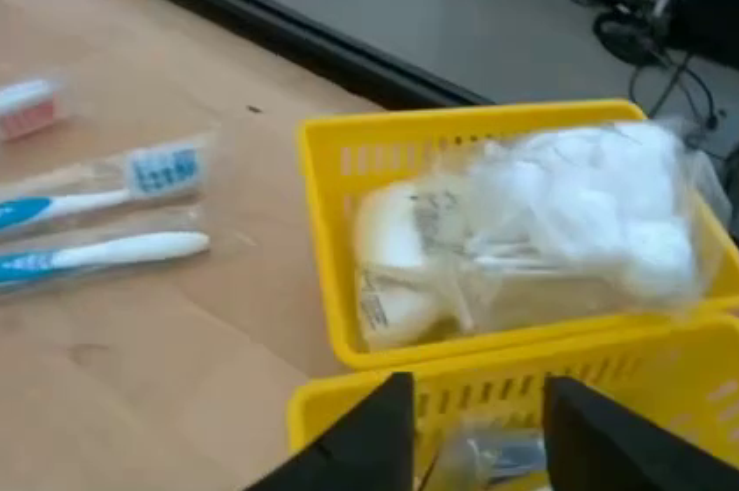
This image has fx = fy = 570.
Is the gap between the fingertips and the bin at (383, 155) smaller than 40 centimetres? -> Yes
